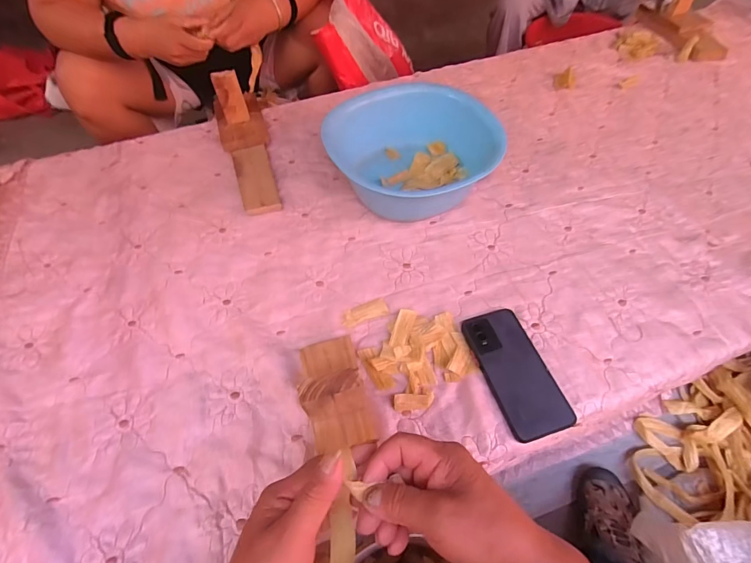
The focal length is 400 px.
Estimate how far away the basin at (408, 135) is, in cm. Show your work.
Edge pixels: (320, 137), (506, 137)
True span parallel to the image plane ≈ 31.1 cm
Apparent span = 506 - 320 = 186 px
Distance from the camera = focal length · true span / apparent span = 400 · 31.1 / 186 = 66.9 cm
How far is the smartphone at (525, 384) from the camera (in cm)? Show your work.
Edge pixels: (487, 313), (549, 435)
True span parallel to the image plane ≈ 17.3 cm
Apparent span = √((549 - 487)² + (435 - 313)²) = 137 px
Distance from the camera = focal length · true span / apparent span = 400 · 17.3 / 137 = 50.5 cm
